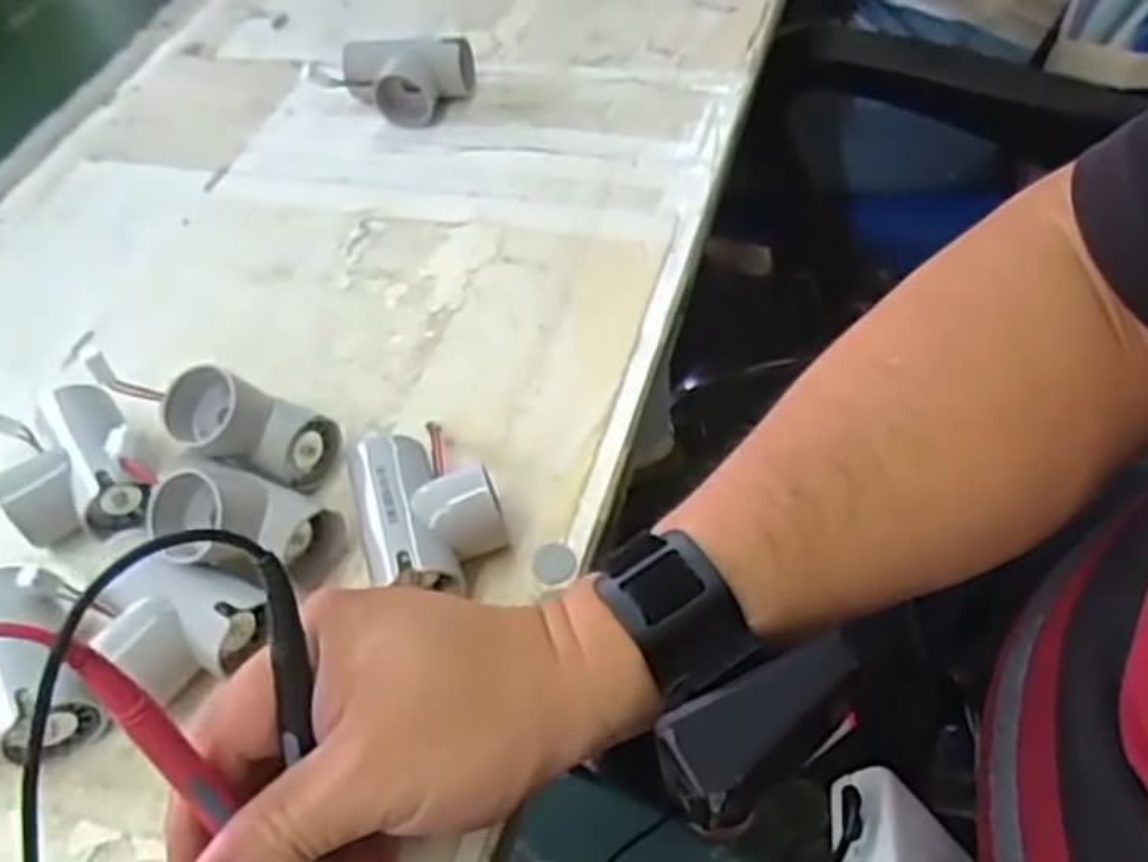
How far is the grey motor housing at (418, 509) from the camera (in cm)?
39.7
